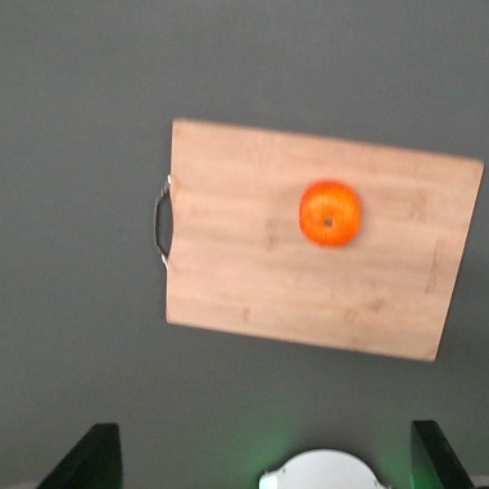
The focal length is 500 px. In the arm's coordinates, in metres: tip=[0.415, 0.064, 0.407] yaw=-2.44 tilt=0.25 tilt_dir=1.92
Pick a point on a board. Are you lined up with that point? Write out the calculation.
Board: pixel (245, 272)
Spot straight below the gripper: (318, 218)
Offset right in the picture ≈ -0.087 m
Offset up in the picture ≈ -0.077 m
Picture right, in the arm's axes = (cos(yaw), sin(yaw)) = (cos(-2.44), sin(-2.44)) = (-0.764, -0.645)
Picture up, in the arm's axes = (-sin(yaw), cos(yaw)) = (0.645, -0.764)
Move = offset right × picture right + offset up × picture up = -0.087 × (-0.764, -0.645) + (-0.077) × (0.645, -0.764) = (0.017, 0.115) m
Goal = tip + move = (0.415, 0.064) + (0.017, 0.115) = (0.432, 0.179) m
Length of the move = √(0.017² + 0.115²) = 0.116 m
Lined up (within 0.02 m)? 0.116 ≥ 0.02, so no
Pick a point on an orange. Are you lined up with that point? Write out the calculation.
Orange: pixel (330, 205)
Spot straight below the gripper: (318, 218)
Offset right in the picture ≈ 0.012 m
Offset up in the picture ≈ 0.013 m
Picture right, in the arm's axes = (cos(yaw), sin(yaw)) = (cos(-2.44), sin(-2.44)) = (-0.764, -0.645)
Picture up, in the arm's axes = (-sin(yaw), cos(yaw)) = (0.645, -0.764)
Move = offset right × picture right + offset up × picture up = 0.012 × (-0.764, -0.645) + 0.013 × (0.645, -0.764) = (-0.001, -0.018) m
Goal = tip + move = (0.415, 0.064) + (-0.001, -0.018) = (0.414, 0.046) m
Length of the move = √((-0.001)² + (-0.018)²) = 0.018 m
Lined up (within 0.02 m)? 0.018 < 0.02, so yes
